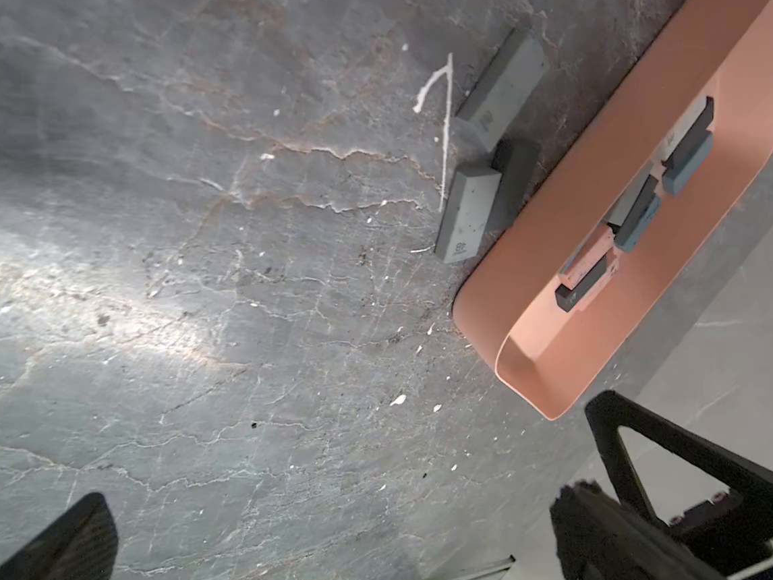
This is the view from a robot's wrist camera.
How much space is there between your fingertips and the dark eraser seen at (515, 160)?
18.4 cm.
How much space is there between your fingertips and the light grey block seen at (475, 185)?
16.2 cm.
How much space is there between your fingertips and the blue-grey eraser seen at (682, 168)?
38.6 cm.
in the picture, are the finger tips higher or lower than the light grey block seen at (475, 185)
Lower.
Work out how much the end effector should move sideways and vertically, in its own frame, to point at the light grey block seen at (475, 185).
6.6 cm to the right / 2.2 cm up.
